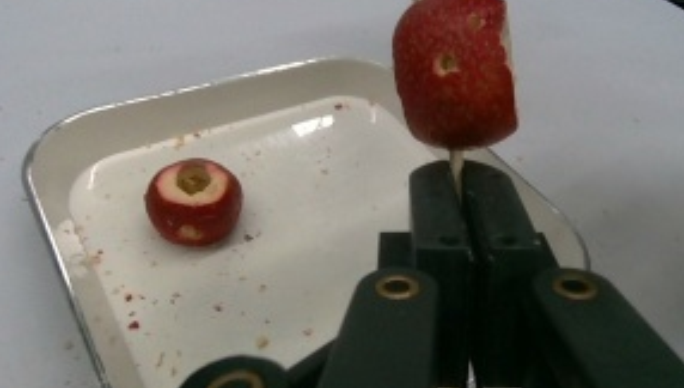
(1) is the surface at (15,209) more distant from the lens than the surface at (309,1)
Reply YES or NO.
Solution: NO
(2) is the surface at (608,10) more distant from the lens than the surface at (216,302)
Reply YES or NO.
Solution: YES
(3) is the surface at (32,255) more distant from the lens than the surface at (118,147)
Reply YES or NO.
Solution: NO
(4) What's the camera's distance to the surface at (218,135)? Answer in inches. Leave out the unit.
Solution: 8.5
(5) Tell me how far it is between the surface at (15,209) and the surface at (216,302). Answer in inches. Leave out the unit.
Solution: 3.1
(6) What distance is there between the surface at (309,1) and the surface at (118,147)? Answer in inches. Leave out the unit.
Solution: 6.5
(7) Measure how far the surface at (608,10) and the surface at (218,135) are from each other. Answer in inches. Leave out the unit.
Solution: 12.7
